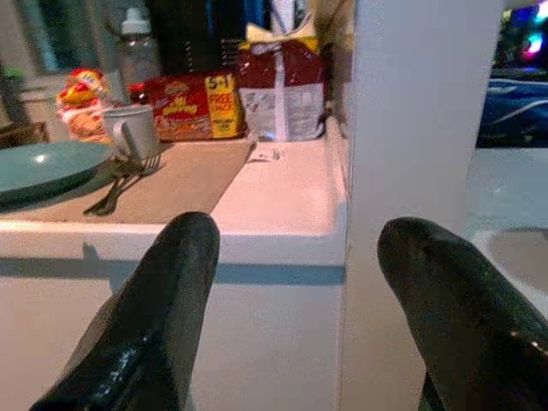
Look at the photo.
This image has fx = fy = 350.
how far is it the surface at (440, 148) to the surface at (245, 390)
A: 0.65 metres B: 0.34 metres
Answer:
B: 0.34 metres
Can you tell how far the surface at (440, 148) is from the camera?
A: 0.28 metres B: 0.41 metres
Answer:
A: 0.28 metres
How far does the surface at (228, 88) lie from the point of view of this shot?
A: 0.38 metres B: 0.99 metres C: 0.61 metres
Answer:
C: 0.61 metres
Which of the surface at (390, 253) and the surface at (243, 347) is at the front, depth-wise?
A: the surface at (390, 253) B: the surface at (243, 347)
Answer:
A: the surface at (390, 253)
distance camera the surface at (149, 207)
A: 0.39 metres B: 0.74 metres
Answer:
A: 0.39 metres
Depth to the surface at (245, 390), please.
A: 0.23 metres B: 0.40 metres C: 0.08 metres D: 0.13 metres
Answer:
B: 0.40 metres
